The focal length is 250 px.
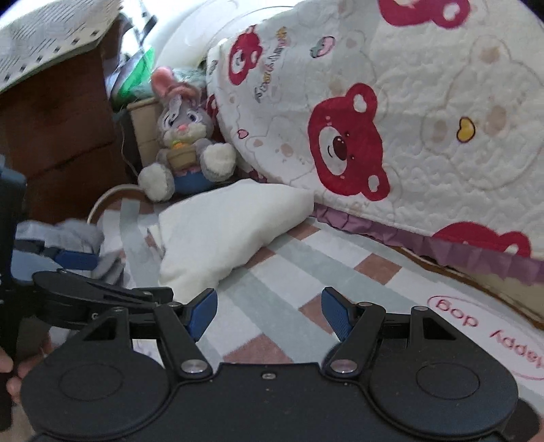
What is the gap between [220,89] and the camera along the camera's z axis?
2.647 feet

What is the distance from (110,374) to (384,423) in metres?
0.065

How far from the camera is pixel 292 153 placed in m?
0.660

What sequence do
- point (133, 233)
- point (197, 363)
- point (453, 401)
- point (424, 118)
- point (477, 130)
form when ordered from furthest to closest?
point (133, 233)
point (424, 118)
point (477, 130)
point (197, 363)
point (453, 401)

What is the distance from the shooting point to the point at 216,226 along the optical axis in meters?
0.474

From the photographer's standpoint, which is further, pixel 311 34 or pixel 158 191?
pixel 158 191

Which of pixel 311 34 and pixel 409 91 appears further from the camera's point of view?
pixel 311 34

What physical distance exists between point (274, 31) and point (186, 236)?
2.075 feet

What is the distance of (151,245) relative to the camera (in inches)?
23.25

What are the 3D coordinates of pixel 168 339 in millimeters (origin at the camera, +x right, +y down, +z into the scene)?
(-32, 32, 70)

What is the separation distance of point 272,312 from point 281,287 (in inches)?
2.25

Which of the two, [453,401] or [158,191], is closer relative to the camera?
[453,401]

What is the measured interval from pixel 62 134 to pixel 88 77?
169 millimetres

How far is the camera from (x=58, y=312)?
101mm

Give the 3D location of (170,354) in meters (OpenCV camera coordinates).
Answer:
(-0.028, 0.033, 0.062)

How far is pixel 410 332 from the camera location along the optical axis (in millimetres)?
72

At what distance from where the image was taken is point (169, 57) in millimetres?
941

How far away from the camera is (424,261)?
1.405 feet

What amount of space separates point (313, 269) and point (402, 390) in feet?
1.359

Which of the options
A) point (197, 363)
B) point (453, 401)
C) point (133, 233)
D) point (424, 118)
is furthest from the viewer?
point (133, 233)

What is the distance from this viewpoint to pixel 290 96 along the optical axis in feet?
1.913

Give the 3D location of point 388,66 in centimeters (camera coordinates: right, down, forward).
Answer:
(21.3, -30.6, 35.1)
